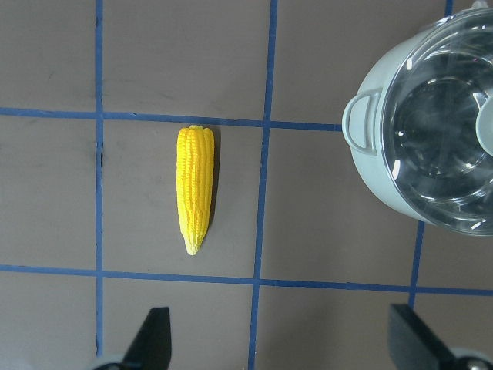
Q1. Robot self-check: advance 61 cm in gripper direction; still short of the corn seen at (194,187)? Answer yes or no.
A1. No.

Q2. Quick one: is the corn seen at (194,187) leftward of the tool tip? Answer yes or no.
A2. Yes.

